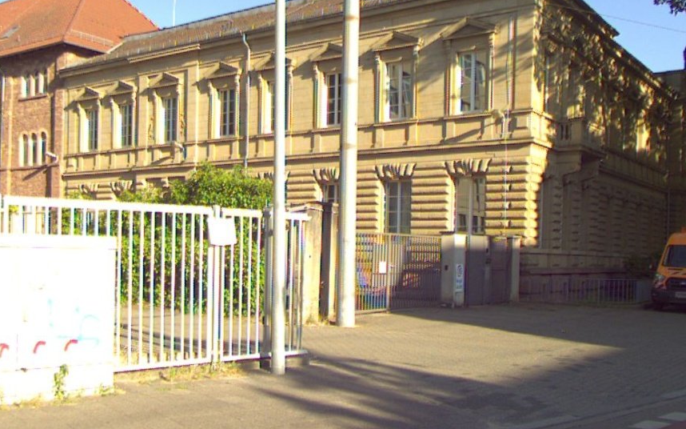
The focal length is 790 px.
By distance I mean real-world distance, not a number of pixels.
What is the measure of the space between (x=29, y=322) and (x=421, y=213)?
22.1m

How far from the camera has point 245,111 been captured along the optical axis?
108 ft

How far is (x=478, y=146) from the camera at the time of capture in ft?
90.3

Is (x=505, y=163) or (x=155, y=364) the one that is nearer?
(x=155, y=364)

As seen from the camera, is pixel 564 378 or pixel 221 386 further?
pixel 564 378

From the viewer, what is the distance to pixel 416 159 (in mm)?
28694

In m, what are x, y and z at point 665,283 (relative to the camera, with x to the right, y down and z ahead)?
(9.51, 2.02, 25.06)

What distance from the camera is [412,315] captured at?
17980mm

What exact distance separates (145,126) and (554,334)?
24907mm

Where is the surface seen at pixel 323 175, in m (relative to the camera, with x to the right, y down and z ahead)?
(-0.83, -1.41, 30.80)

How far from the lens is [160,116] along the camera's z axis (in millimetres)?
35878

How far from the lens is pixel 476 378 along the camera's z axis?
1009 centimetres

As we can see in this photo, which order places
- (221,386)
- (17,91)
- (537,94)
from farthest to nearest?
1. (17,91)
2. (537,94)
3. (221,386)

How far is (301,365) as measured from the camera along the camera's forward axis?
10.0 m

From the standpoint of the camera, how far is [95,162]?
125 feet

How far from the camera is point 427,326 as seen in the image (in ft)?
52.1

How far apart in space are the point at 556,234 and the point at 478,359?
1761 centimetres

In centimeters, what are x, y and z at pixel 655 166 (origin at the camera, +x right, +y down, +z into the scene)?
(1553, -222, 4261)

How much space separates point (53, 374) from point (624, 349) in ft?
33.8

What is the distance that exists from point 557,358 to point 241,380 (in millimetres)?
5849

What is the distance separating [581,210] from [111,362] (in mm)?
25063

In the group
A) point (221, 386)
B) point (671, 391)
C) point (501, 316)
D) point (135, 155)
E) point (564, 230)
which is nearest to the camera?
point (221, 386)

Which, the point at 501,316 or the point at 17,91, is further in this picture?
the point at 17,91
